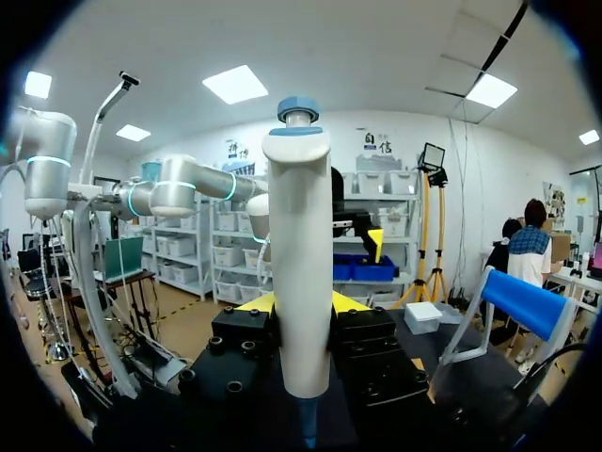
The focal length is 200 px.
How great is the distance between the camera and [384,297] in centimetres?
199.5

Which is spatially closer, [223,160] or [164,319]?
[164,319]

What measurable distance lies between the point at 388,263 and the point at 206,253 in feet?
7.76

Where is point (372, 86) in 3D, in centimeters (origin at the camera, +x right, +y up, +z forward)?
(76.8, 154.4, 180.8)

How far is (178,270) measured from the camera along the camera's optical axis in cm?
250.4

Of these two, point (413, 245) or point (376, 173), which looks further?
point (413, 245)

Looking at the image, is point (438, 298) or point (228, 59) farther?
point (438, 298)

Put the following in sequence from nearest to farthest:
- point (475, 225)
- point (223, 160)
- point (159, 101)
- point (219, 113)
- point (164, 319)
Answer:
point (164, 319)
point (159, 101)
point (475, 225)
point (219, 113)
point (223, 160)

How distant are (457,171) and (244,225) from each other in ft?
9.38

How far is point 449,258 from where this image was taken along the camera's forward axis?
81.62 inches

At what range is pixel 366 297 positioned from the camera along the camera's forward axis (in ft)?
6.44

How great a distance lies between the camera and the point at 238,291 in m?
2.17

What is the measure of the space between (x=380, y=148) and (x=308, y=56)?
4.722 feet

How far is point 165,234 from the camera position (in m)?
2.88

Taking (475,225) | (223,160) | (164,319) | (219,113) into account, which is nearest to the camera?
(164,319)

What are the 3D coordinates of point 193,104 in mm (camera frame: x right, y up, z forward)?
(-1538, 1591, 2075)

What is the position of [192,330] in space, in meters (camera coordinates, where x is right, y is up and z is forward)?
(-1.135, -1.109, 1.538)

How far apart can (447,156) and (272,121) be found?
8.374 feet

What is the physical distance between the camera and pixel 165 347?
1.16 metres

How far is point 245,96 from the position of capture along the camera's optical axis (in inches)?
79.15

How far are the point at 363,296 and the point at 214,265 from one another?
1.80 m

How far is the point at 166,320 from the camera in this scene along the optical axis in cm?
160.4

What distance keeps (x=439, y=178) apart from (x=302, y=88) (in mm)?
1847
